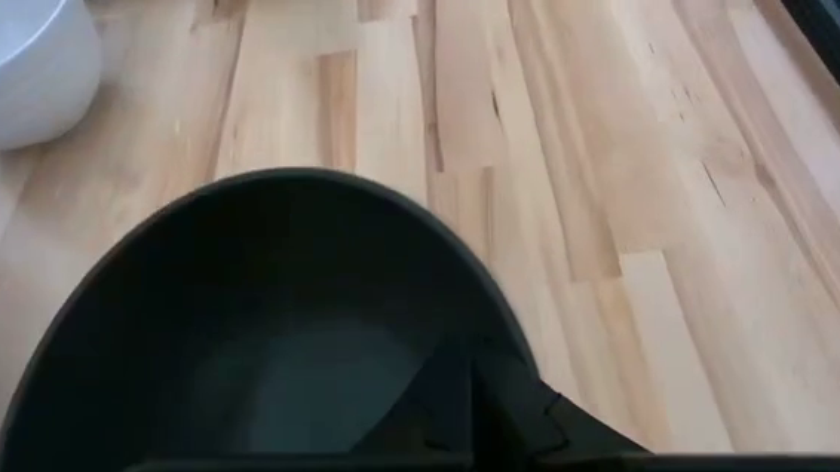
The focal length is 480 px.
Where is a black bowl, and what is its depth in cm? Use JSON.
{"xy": [242, 339], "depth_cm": 18.4}
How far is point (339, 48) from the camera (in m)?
0.354
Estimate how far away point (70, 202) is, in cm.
30.7
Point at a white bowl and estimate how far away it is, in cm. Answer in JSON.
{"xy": [34, 113], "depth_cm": 29.9}
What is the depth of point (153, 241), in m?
0.167
